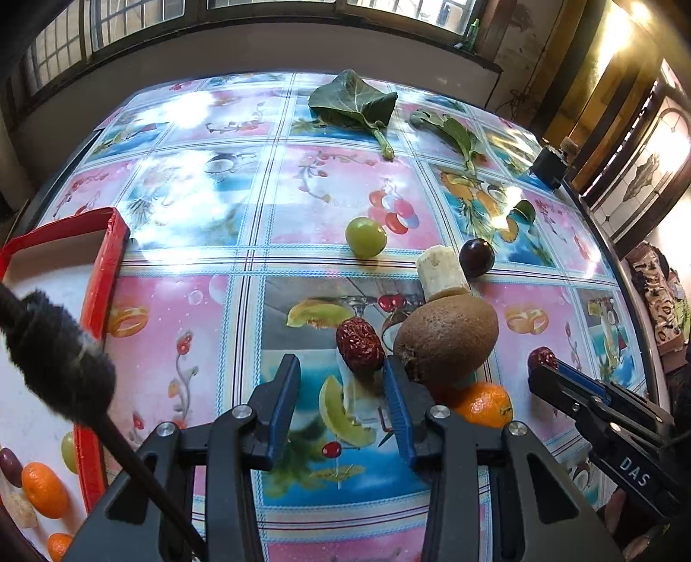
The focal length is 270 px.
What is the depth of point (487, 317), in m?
0.111
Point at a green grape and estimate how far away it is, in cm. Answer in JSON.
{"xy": [366, 237], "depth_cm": 15.4}
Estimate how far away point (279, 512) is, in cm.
9.2
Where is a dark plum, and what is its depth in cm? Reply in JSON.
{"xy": [476, 257], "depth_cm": 16.3}
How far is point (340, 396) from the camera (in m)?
0.125
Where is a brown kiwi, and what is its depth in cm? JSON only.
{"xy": [449, 338], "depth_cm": 10.4}
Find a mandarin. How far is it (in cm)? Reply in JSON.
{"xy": [483, 403], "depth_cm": 10.4}
